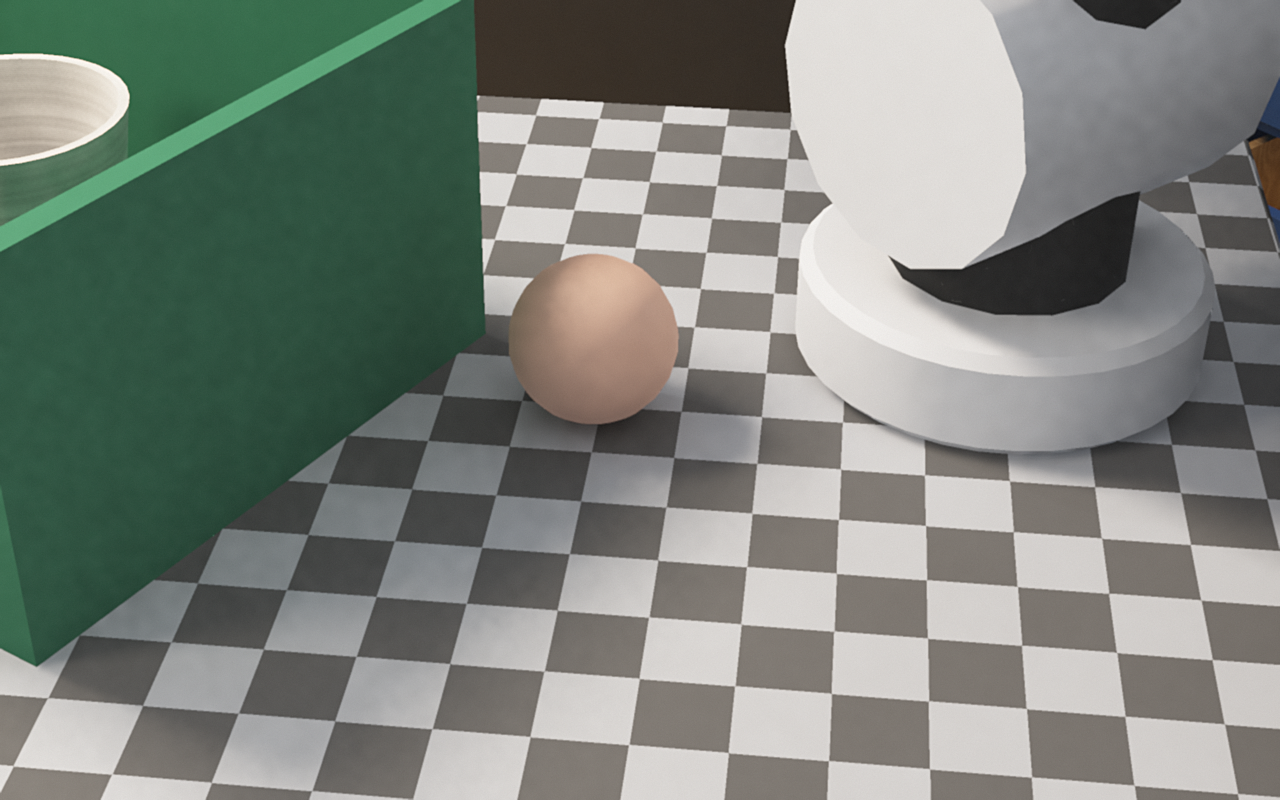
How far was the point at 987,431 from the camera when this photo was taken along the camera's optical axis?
625 mm

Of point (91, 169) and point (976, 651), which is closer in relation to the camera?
point (976, 651)

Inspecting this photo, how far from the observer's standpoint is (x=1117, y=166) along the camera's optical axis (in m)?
0.597

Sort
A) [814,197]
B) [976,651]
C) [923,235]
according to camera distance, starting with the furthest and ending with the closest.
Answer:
[814,197] → [923,235] → [976,651]

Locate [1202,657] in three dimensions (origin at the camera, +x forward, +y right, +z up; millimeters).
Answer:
(555, 151, -69)

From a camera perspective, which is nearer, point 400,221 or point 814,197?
point 400,221

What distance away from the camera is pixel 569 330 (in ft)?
2.004

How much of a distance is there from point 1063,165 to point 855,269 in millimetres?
96

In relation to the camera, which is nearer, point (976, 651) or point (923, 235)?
point (976, 651)

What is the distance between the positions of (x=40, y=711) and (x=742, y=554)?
19.6 cm

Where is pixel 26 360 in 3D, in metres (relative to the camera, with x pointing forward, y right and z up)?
(0.508, -0.150, 0.010)

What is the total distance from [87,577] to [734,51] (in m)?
0.640

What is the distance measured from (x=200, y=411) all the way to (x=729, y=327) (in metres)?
0.195

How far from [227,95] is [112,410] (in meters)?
0.181

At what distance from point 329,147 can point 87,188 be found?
0.087 metres

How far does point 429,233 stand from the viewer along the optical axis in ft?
2.102

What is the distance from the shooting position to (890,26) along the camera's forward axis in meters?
0.592

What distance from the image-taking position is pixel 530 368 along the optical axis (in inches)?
24.42

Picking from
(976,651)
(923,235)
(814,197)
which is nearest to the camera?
(976,651)

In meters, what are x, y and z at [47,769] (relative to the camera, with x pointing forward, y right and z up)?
(0.516, -0.147, -0.092)

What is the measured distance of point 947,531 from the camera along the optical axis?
60.0 cm

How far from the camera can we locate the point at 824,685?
54.5cm

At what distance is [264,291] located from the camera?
58.0 cm
